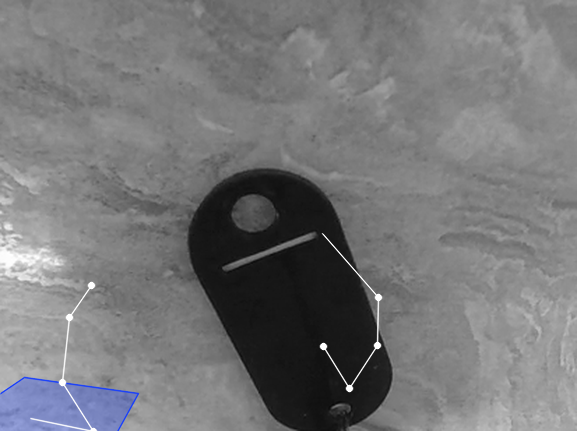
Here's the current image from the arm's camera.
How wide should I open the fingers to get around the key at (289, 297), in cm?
around 2.2 centimetres

